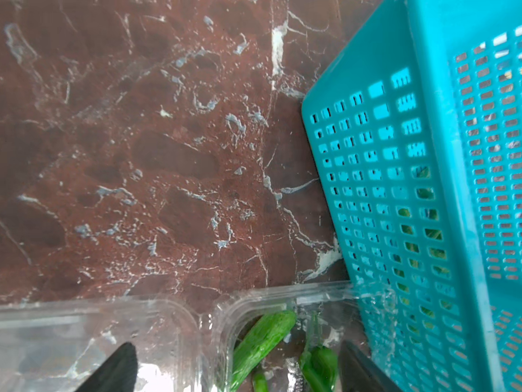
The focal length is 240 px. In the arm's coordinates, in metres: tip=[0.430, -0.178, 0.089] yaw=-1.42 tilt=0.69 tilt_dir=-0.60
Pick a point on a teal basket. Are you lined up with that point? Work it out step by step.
Teal basket: at (441, 113)
Where the gripper would land if lowered straight down: (184, 300)
Offset right in the picture ≈ 0.067 m
Offset up in the picture ≈ 0.086 m
Picture right, in the arm's axes = (cos(yaw), sin(yaw)) = (cos(-1.42), sin(-1.42)) = (0.150, -0.989)
Picture up, in the arm's axes = (-sin(yaw), cos(yaw)) = (0.989, 0.150)
Move = offset right × picture right + offset up × picture up = 0.067 × (0.150, -0.989) + 0.086 × (0.989, 0.150) = (0.095, -0.053) m
Target = tip + move = (0.430, -0.178) + (0.095, -0.053) = (0.525, -0.231) m
Distance to move = √(0.095² + (-0.053)²) = 0.109 m
Lined up (within 0.02 m)? 0.109 ≥ 0.02, so no
